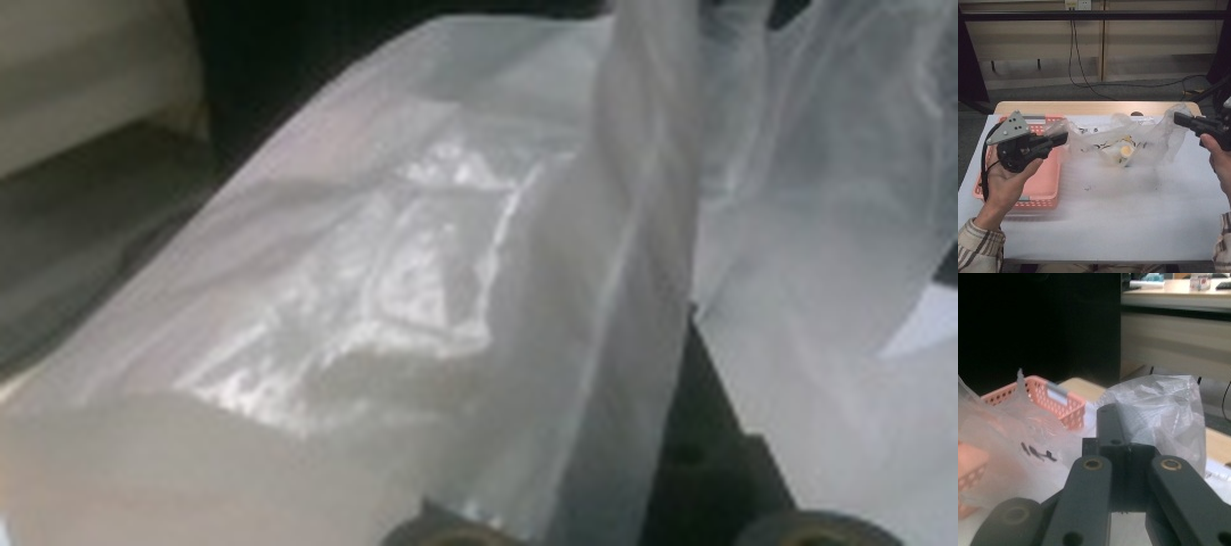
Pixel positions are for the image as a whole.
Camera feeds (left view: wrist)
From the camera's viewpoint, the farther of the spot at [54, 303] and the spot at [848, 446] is the spot at [54, 303].
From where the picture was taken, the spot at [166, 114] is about 2.1 m away.
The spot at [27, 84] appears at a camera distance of 1.7 m.
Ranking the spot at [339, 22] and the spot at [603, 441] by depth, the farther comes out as the spot at [339, 22].
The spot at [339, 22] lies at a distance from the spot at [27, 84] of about 0.5 m.
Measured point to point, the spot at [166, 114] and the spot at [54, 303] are 0.4 m apart.
